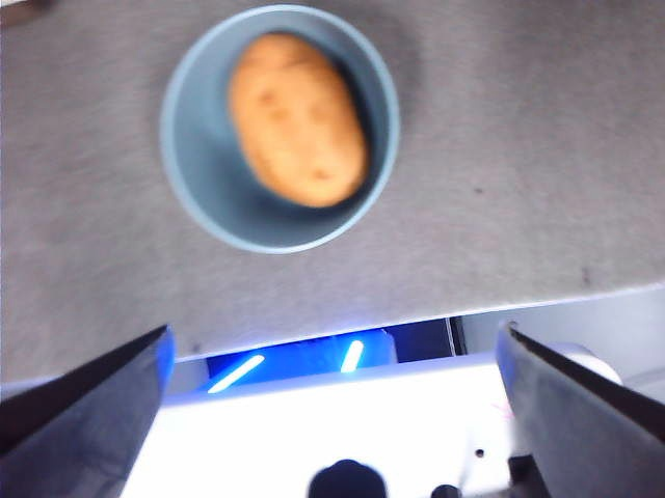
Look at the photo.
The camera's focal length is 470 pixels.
> From the camera's viewpoint, is the point at (628, 214) closer in than the point at (583, 471)?
No.
> Would you say the point at (160, 466) or the bowl at pixel (208, 154) is farther from the camera?
point at (160, 466)
> The point at (267, 31) is it farther from camera than the point at (160, 104)?
No.
> Work out how far the point at (253, 156) is from the camera's viewpoint. In millimeters, please. Leave out the unit.
246
> please estimate depth for the point at (280, 134)
In millimeters, please. Leave out the unit.
231
> What is the distance between the point at (160, 104) and the bowl at pixel (208, 154), measured point to point in millimeters? Leave out the unit.
66
